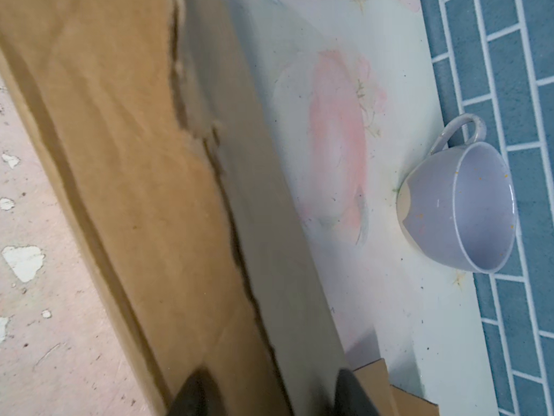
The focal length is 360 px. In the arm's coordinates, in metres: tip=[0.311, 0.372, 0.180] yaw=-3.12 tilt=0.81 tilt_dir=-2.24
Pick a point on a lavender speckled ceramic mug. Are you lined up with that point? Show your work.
Lavender speckled ceramic mug: pixel (453, 211)
Going straight down, the gripper lands at: (259, 391)
Gap right in the image ≈ 0.261 m
Gap up in the image ≈ 0.055 m
Image right, in the arm's axes = (cos(yaw), sin(yaw)) = (cos(-3.12), sin(-3.12)) = (-1.000, -0.022)
Image up, in the arm's axes = (-sin(yaw), cos(yaw)) = (0.022, -1.000)
Move = gap right × image right + gap up × image up = 0.261 × (-1.000, -0.022) + 0.055 × (0.022, -1.000) = (-0.260, -0.061) m
Goal = tip + move = (0.311, 0.372) + (-0.260, -0.061) = (0.051, 0.311) m
Length of the move = √((-0.260)² + (-0.061)²) = 0.267 m
Lined up (within 0.02 m)? 0.267 ≥ 0.02, so no
